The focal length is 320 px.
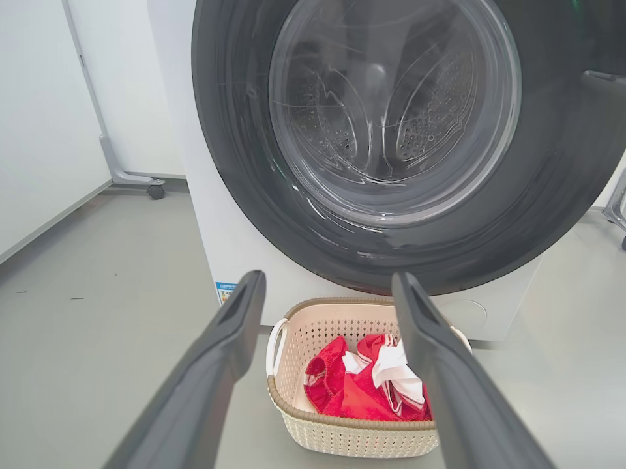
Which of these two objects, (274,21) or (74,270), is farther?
(74,270)

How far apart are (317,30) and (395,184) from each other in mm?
236

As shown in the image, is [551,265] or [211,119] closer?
[211,119]

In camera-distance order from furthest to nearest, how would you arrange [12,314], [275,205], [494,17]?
[12,314] > [275,205] > [494,17]

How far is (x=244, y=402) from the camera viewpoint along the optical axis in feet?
1.842

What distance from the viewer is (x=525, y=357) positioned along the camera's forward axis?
2.021 ft

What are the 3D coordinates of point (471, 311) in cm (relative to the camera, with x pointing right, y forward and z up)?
(29.4, 57.8, -14.5)

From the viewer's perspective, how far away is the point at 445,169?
0.448 metres

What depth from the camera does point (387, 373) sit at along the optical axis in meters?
0.449

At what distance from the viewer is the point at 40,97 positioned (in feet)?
3.122

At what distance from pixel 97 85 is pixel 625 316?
5.640 ft

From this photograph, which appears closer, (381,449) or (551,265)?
(381,449)

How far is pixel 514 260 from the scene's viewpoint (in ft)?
1.204

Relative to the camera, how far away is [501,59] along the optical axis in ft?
1.157

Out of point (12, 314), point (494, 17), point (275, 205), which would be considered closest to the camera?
point (494, 17)

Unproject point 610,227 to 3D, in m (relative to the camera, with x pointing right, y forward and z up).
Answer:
(1.041, 1.034, 0.025)

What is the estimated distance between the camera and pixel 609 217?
100.3cm

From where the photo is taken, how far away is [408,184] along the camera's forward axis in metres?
0.479

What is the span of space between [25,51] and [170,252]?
26.85 inches

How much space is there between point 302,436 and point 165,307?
49.2cm

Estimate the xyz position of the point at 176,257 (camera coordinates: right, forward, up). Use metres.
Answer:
(-0.385, 0.941, -0.068)

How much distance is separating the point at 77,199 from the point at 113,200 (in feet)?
0.478

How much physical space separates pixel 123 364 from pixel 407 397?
537 mm
